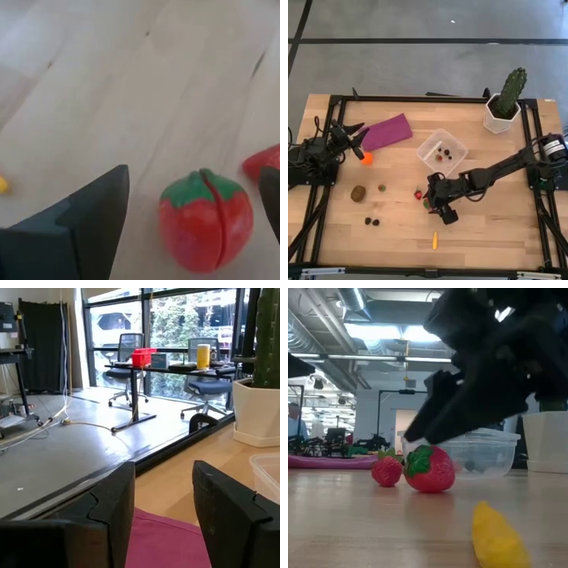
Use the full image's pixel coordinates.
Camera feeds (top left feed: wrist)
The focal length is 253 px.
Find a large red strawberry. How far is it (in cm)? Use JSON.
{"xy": [205, 222], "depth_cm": 10.8}
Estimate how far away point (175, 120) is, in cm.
17.9
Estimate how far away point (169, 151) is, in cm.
16.9
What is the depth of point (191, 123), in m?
0.179
